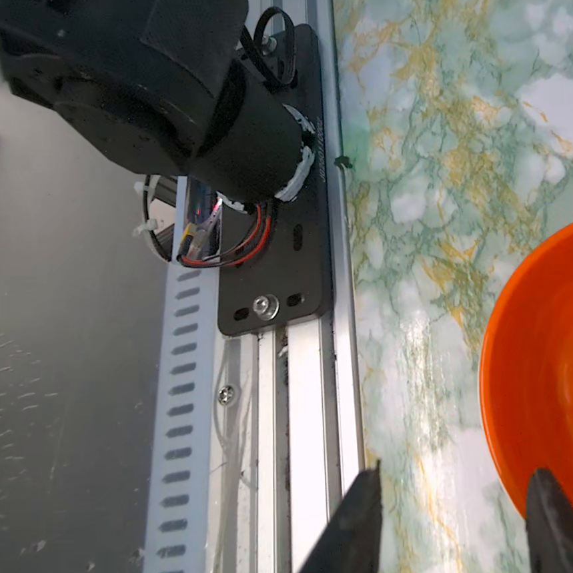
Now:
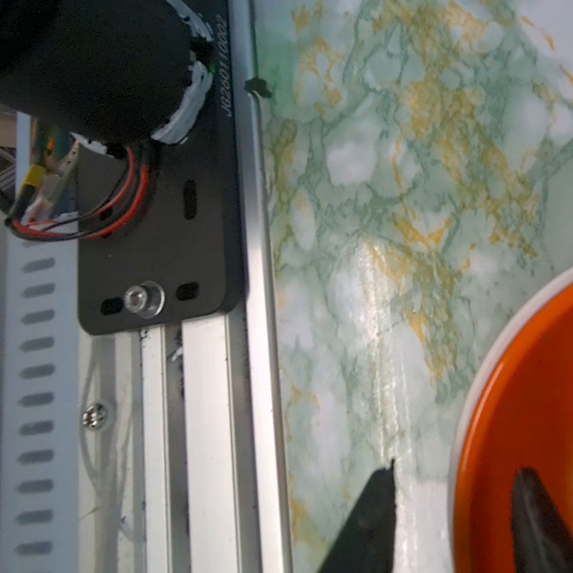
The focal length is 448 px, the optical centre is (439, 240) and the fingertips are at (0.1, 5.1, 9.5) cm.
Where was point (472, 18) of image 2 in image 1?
[489, 105]
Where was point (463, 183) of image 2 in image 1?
[487, 214]
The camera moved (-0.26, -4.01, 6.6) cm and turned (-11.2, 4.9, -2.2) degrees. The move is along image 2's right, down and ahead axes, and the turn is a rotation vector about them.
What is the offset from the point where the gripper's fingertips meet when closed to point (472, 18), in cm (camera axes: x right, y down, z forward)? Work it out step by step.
Match in image 1: (489, 105)
Lens distortion: small
With the camera's turn undone = (489, 105) rotated by (11.2, -4.9, 2.2) degrees = (460, 5)
Parallax in y = 5 - 18 = -13 px
Pixels from centre = 5 - 240 = -235 px
Depth = (focal length · move down - pixels from centre · move ahead) / parallax = (448 · (-4.01) - (-235) · 6.6) / (-13) = (-1796.48 - (-1551)) / (-13) = -245.48 / (-13) = 18.9 cm
Right of the camera ≈ 1.4 cm
Down from the camera ≈ -8.8 cm
From the fingertips = (right, down, depth) - fingertips = (1.4, -8.8, 18.9) - (0.1, 5.1, 9.5) = (1.3, -13.9, 9.4) cm
Between the fingers? no
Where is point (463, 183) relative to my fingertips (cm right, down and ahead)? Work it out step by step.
Match in image 1: (487, 214)
Lens distortion: small
With the camera's turn undone = (487, 214) rotated by (11.2, -4.9, 2.2) degrees = (452, 126)
Parallax in y = 126 - 183 = -57 px
Pixels from centre = 126 - 240 = -114 px
Depth = (focal length · move down - pixels from centre · move ahead) / parallax = (448 · (-4.01) - (-114) · 6.6) / (-57) = (-1796.48 - (-752.4)) / (-57) = -1044.08 / (-57) = 18.3 cm
Right of the camera = (x - centre x) · depth / focal length = (463 - 439) · 18.3 / 448 = 1.0 cm
Down from the camera = (y - centre y) · depth / focal length = (183 - 240) · 18.3 / 448 = -2.3 cm
From the fingertips = (right, down, depth) - fingertips = (1.0, -2.3, 18.3) - (0.1, 5.1, 9.5) = (0.9, -7.4, 8.8) cm
Between the fingers? no
